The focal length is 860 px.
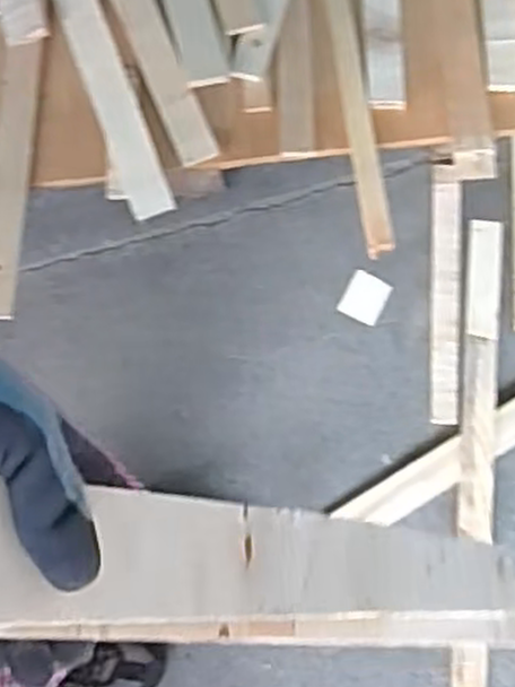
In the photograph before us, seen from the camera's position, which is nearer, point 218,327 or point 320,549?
point 320,549

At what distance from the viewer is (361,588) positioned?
0.51 metres

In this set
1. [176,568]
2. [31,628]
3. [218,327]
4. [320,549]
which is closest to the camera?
[31,628]

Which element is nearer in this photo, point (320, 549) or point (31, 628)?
point (31, 628)

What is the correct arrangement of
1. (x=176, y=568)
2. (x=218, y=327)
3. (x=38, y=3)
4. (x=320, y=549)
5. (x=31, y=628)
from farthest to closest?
(x=218, y=327), (x=38, y=3), (x=320, y=549), (x=176, y=568), (x=31, y=628)

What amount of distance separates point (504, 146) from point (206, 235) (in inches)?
17.86

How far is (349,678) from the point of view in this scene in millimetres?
1113

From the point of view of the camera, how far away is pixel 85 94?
1.09m

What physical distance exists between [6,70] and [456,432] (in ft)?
2.45

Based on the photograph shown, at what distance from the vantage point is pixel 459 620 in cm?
62.5

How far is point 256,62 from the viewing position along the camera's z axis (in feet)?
3.68

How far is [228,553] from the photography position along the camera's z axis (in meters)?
0.43

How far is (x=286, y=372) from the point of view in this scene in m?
1.22

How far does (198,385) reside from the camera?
4.001 ft

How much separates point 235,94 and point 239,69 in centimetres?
3.4

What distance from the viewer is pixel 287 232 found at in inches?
49.27

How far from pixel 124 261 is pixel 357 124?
0.39m

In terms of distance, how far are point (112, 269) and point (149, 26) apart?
339 mm

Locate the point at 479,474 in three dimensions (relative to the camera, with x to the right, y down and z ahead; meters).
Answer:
(0.295, 0.173, 1.129)

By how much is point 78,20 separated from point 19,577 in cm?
91.0

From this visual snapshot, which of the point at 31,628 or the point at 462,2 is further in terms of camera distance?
the point at 462,2

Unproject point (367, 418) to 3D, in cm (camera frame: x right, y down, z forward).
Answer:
(15.4, 10.3, 119.1)

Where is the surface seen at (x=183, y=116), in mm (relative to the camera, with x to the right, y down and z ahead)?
(-92, -289, 1105)
